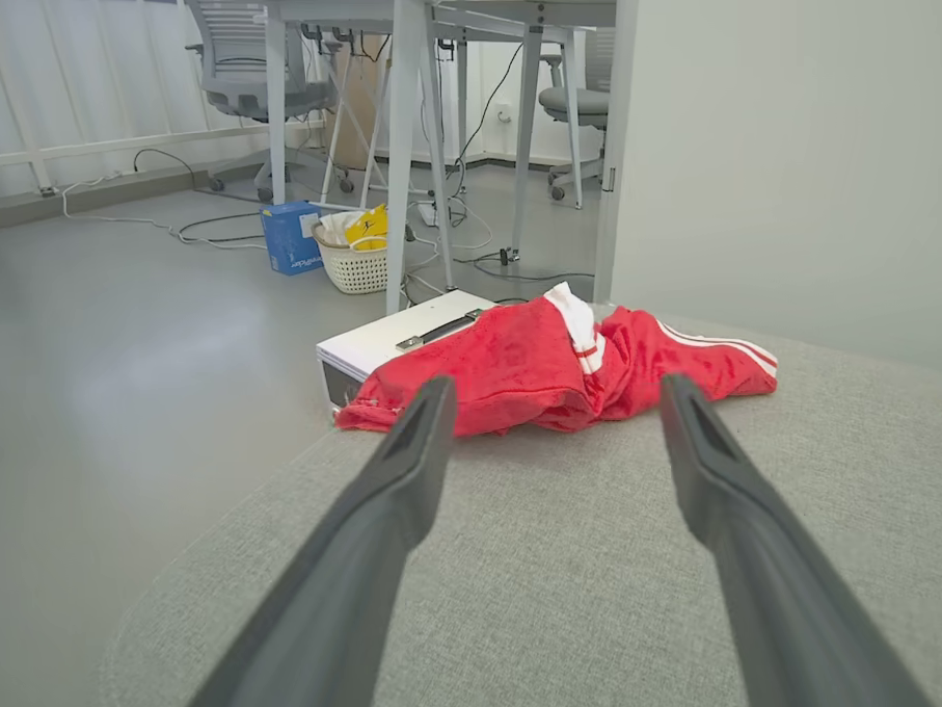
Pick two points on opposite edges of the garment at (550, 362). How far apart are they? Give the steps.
Actual size ~ 8.8 cm
Edges: (538, 298), (564, 431)
Size in pixels = sqrt((564 - 538)**2 + (431 - 298)**2) = 136 px
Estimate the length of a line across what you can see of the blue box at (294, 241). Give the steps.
Actual size ~ 21.6 cm
Edges: (288, 203), (300, 273)
Size in pixels = sqrt((300 - 288)**2 + (273 - 203)**2) = 71 px
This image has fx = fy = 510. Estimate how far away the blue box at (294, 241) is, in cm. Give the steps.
Distance from the camera = focal length * actual size / size in pixels = 510 * 21.6 / 71 = 155.2 cm
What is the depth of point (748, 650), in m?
0.065
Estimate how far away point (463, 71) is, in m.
2.391
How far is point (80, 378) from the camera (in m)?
1.144
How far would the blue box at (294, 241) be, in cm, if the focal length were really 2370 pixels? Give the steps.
Distance from the camera = focal length * actual size / size in pixels = 2370 * 21.6 / 71 = 721.0 cm
